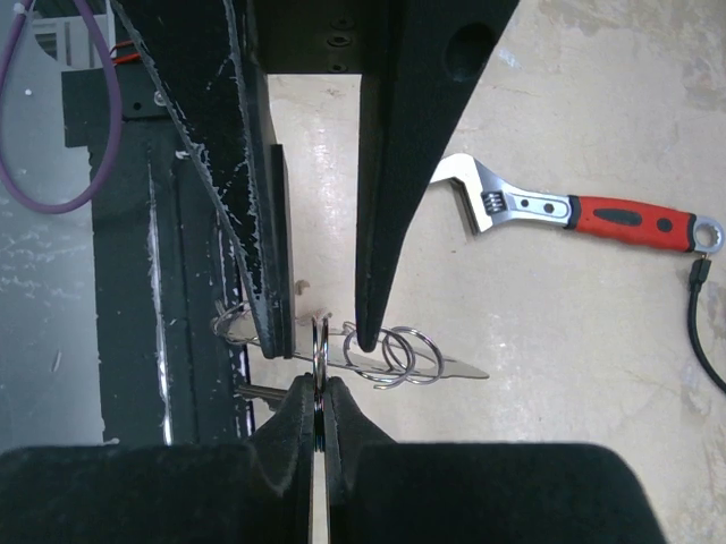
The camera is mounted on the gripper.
- measured depth of the spot at pixel 259,363 (metres): 0.383
- foreground pick, the spot at pixel 441,215 vs the spot at pixel 412,130: spot at pixel 412,130
- viewer distance to the spot at pixel 74,48 (metres): 0.392
- the spot at pixel 699,221 camera depth (metres): 0.430
- the spot at pixel 154,127 distance to camera (metres): 0.392
- the spot at pixel 245,103 depth estimate (metres): 0.089
